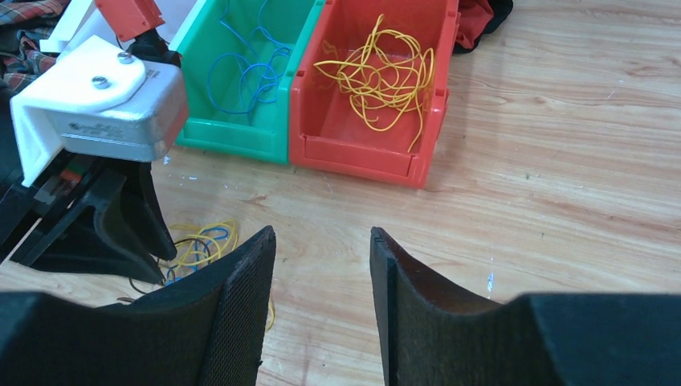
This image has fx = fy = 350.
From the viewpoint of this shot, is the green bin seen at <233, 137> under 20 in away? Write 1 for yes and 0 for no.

1

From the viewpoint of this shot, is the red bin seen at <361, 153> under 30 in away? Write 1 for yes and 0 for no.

1

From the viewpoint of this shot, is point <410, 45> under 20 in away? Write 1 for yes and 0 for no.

1

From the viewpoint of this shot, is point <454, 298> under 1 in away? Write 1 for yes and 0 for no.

0

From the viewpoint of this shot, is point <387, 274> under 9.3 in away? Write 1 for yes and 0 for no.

1

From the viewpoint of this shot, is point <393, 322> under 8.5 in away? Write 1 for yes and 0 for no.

1

